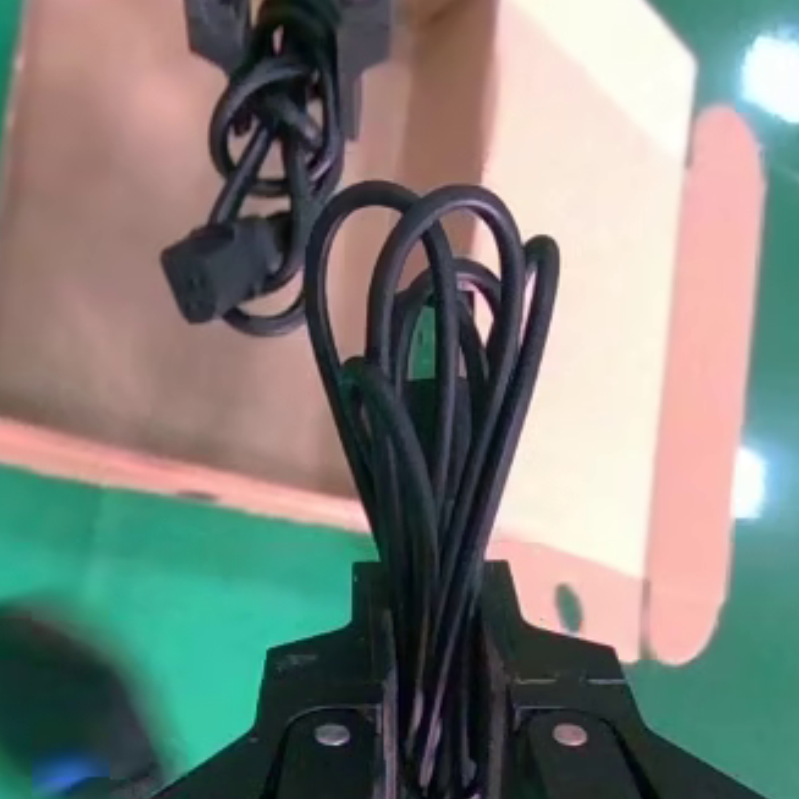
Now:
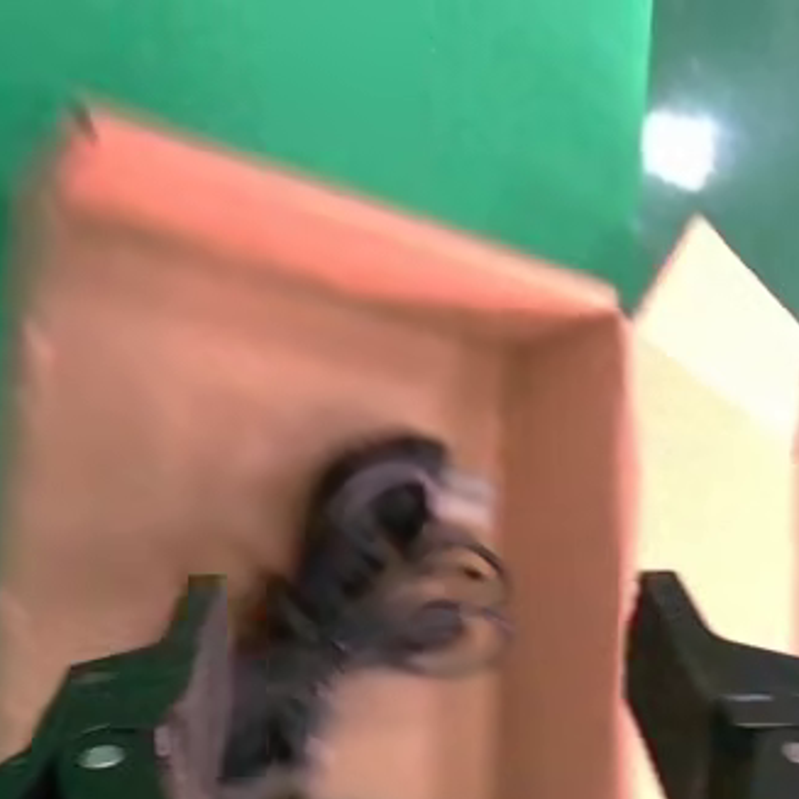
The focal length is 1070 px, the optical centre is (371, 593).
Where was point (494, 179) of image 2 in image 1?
out of view
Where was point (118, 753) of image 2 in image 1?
on the gripper
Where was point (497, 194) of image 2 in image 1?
out of view
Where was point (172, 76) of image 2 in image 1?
out of view
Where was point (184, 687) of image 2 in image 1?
on the gripper
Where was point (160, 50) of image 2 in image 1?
out of view
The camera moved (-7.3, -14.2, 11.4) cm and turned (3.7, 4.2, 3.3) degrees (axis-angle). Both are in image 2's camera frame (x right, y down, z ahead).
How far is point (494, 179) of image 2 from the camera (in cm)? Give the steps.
In image 1: out of view, so can't triangulate
Depth by eye ≈ 36.6 cm
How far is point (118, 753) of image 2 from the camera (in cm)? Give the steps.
In image 1: it moves with the camera, so can't triangulate
Depth by eye ≈ 11.3 cm
